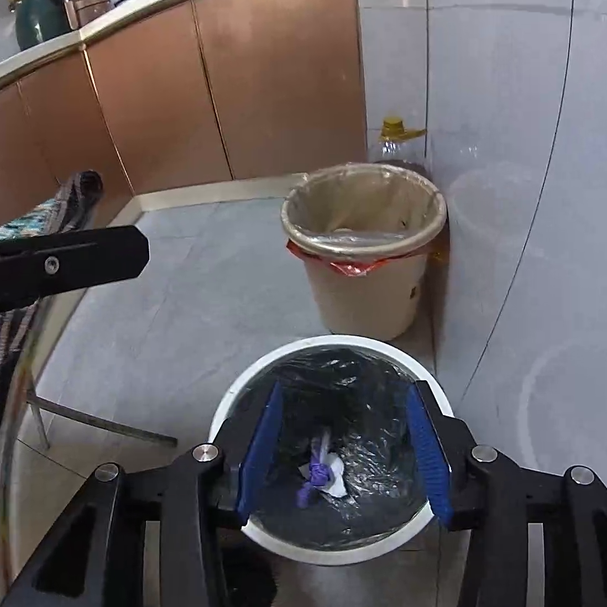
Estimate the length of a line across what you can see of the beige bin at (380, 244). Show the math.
Physical size ≈ 24.3 cm
Opposite edges: (282, 222), (425, 268)
Size in the image = √((425 − 282)² + (268 − 222)²) = 150 px
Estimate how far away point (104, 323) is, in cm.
78.9
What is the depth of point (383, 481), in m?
0.429
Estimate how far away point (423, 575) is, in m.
0.383
